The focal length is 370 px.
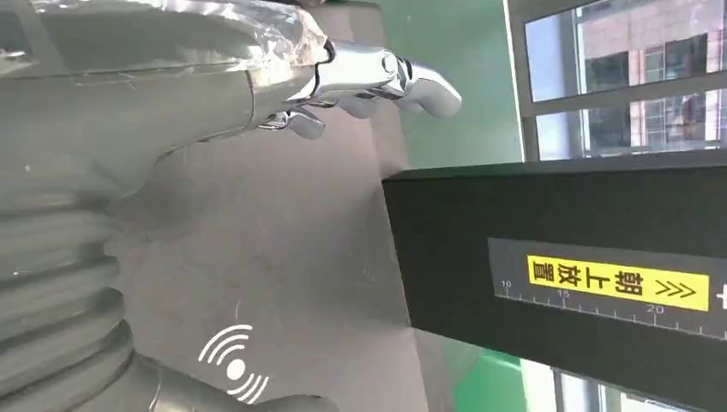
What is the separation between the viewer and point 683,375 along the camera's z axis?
0.637ft

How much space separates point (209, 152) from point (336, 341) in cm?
15.6

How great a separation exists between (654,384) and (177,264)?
10.58 inches

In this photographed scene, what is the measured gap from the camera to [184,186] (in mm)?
186

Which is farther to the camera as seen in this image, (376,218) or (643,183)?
(376,218)

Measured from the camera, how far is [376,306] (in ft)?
0.98

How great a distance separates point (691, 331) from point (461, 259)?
0.428 ft

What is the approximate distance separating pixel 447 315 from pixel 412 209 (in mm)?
91

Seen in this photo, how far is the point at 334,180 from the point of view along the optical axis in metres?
0.27

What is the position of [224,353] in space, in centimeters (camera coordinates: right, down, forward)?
(-8.1, 8.1, 20.2)

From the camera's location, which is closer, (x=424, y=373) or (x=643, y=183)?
(x=643, y=183)

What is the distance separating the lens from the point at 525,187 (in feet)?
0.73

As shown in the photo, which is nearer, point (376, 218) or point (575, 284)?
point (575, 284)

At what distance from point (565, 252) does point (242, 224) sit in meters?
0.19

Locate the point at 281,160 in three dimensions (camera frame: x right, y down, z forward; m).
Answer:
(-0.055, -0.029, 0.230)

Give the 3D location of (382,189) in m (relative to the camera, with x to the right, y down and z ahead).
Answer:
(0.010, -0.015, 0.304)

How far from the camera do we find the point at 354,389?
28.0 centimetres

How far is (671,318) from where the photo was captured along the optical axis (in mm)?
189

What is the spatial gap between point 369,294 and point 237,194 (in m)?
0.14

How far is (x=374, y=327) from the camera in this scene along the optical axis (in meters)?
0.30

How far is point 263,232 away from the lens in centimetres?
22.1
